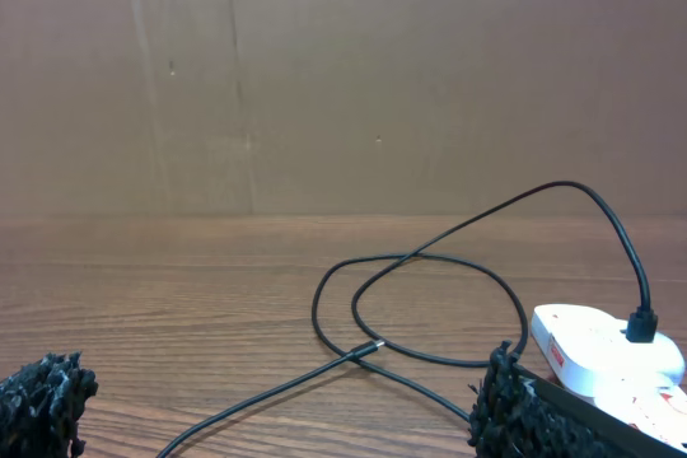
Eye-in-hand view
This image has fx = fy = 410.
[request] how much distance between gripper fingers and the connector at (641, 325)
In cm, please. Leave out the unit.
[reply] 29
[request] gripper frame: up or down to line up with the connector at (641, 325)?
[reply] down
